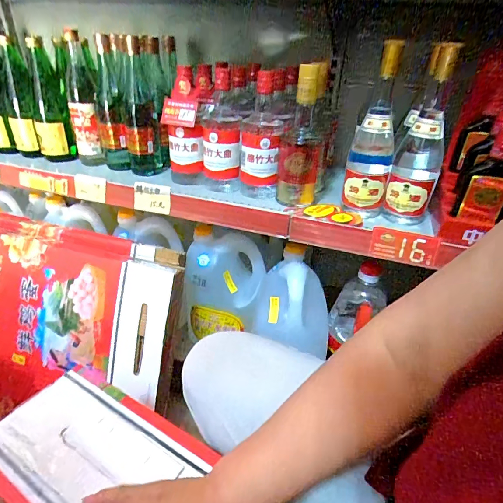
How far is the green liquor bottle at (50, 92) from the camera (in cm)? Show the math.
Edges: (32, 36), (60, 161)
Real size ≈ 28.0 cm
Size in the image = sqrt((60 - 32)^2 + (161 - 36)^2) = 128 px
Focal length ≈ 350 px
Depth = focal length * real size / size in the image = 350 * 28.0 / 128 = 76.6 cm
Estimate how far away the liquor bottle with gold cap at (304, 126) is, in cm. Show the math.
Edges: (318, 62), (292, 206)
Real size ≈ 25.9 cm
Size in the image = sqrt((318 - 292)^2 + (206 - 62)^2) = 146 px
Depth = focal length * real size / size in the image = 350 * 25.9 / 146 = 62.1 cm
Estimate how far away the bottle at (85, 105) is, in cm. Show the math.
Edges: (73, 29), (90, 165)
Real size ≈ 29.4 cm
Size in the image = sqrt((90 - 73)^2 + (165 - 29)^2) = 137 px
Depth = focal length * real size / size in the image = 350 * 29.4 / 137 = 75.1 cm
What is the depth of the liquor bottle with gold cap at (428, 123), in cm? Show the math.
Edges: (448, 42), (402, 223)
Real size ≈ 30.0 cm
Size in the image = sqrt((448 - 402)^2 + (223 - 42)^2) = 187 px
Depth = focal length * real size / size in the image = 350 * 30.0 / 187 = 56.1 cm
